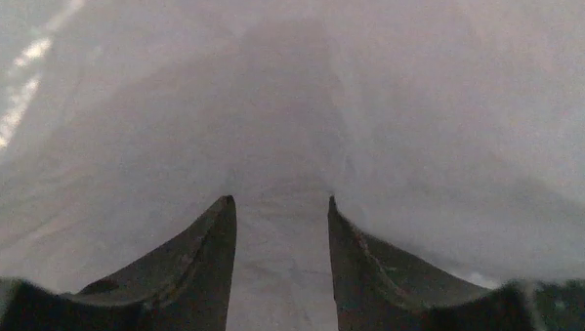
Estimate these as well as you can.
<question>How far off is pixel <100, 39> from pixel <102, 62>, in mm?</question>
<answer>11 mm</answer>
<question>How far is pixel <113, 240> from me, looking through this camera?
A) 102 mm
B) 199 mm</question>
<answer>B) 199 mm</answer>
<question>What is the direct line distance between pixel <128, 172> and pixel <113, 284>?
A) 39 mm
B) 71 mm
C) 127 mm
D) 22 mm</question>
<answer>C) 127 mm</answer>
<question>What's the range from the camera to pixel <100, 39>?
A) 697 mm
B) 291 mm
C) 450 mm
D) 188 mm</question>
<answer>D) 188 mm</answer>
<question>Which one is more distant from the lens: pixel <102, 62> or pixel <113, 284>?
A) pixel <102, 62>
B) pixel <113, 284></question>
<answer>A) pixel <102, 62></answer>
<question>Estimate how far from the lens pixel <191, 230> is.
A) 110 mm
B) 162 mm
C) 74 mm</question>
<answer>A) 110 mm</answer>
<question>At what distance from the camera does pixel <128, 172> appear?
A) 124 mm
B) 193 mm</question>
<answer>B) 193 mm</answer>
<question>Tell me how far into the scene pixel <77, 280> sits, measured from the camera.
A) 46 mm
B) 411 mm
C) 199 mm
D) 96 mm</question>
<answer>C) 199 mm</answer>
